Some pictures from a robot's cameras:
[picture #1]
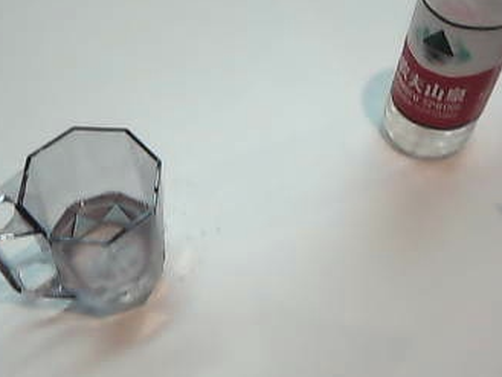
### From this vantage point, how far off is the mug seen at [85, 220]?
Approx. 45.7 cm

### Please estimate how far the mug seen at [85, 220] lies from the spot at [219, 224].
Approx. 9.2 cm

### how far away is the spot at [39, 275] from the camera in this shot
Approx. 43.9 cm

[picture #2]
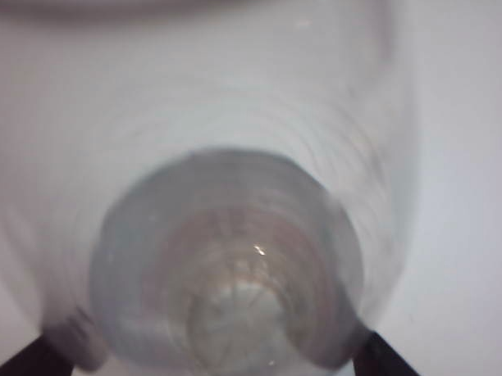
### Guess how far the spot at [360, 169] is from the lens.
Approx. 24.9 cm

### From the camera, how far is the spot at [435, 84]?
Approx. 28.1 cm

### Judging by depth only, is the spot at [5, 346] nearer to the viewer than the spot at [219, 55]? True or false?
True

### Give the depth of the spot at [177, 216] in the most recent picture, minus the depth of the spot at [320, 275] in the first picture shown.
-23.1 cm

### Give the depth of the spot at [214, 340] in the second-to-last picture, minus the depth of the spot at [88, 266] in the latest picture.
21.4 cm

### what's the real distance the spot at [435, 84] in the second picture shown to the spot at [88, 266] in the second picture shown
Approx. 27.3 cm

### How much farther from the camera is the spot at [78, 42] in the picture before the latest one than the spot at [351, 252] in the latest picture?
35.7 cm

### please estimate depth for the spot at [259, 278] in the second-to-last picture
Approx. 46.2 cm

